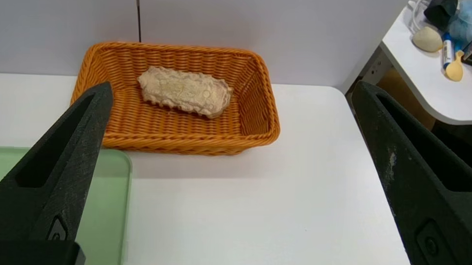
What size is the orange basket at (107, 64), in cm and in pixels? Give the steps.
Actual size ≈ 29.8 cm
Endpoints: (73, 93), (275, 105)
Size in the image = √((275 - 73)² + (105 - 93)²) = 202 px
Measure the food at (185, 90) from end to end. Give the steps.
Actual size ≈ 15.8 cm
Endpoints: (137, 78), (229, 101)
Size in the image = √((229 - 137)² + (101 - 78)²) = 95 px
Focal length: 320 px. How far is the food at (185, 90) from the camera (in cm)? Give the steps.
Depth = focal length × actual size / size in the image = 320 × 15.8 / 95 = 53.2 cm
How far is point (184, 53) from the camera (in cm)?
54.3
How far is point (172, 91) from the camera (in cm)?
52.0
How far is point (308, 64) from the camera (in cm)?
59.8
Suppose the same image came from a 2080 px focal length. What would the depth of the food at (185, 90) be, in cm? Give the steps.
Depth = focal length × actual size / size in the image = 2080 × 15.8 / 95 = 345.9 cm
